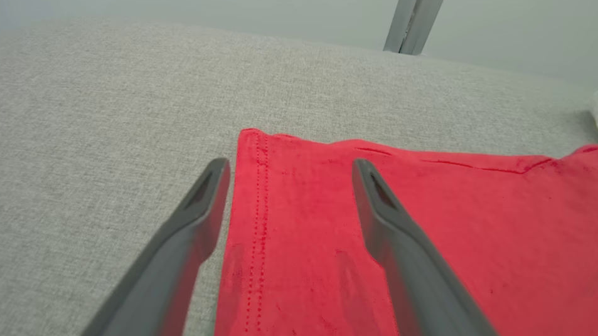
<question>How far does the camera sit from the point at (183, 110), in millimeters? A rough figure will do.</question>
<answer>Estimated at 202 mm.</answer>
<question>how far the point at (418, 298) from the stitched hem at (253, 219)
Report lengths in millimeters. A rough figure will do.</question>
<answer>About 98 mm, straight-line.</answer>
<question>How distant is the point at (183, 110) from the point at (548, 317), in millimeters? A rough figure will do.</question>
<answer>Roughly 225 mm.</answer>
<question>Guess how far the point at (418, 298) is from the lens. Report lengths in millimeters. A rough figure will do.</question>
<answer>It's 65 mm away.</answer>
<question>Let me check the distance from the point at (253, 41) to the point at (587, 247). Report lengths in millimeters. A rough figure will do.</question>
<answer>284 mm or so.</answer>
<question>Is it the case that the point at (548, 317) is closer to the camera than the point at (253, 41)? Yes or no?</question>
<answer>yes</answer>
